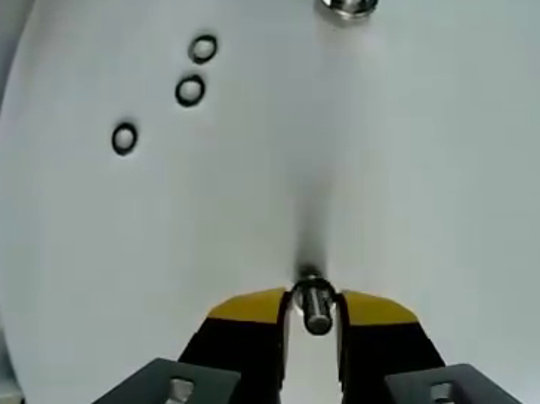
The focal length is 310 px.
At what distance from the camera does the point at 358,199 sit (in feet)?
0.511

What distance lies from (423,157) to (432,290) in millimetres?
74

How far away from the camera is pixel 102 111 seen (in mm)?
167

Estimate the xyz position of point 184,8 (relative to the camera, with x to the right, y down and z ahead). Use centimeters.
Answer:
(-5.7, -11.8, 16.4)

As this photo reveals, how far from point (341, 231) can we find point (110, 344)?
157 mm

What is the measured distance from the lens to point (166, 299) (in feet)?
0.535

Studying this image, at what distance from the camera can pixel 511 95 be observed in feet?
0.487

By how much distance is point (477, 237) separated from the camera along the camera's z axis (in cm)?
15.1

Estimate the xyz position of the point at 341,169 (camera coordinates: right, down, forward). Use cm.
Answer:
(3.6, -1.6, 15.6)

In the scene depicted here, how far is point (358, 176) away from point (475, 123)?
8.0 cm

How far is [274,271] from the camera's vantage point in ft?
0.520

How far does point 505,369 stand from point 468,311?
6.8cm

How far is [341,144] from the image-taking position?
0.513ft

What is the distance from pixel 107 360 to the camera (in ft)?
0.546

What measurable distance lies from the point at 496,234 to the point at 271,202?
13.3 cm

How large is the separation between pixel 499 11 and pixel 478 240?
0.536 feet

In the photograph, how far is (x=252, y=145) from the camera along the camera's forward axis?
0.160 meters

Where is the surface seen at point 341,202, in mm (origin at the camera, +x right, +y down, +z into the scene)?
(36, 0, 156)
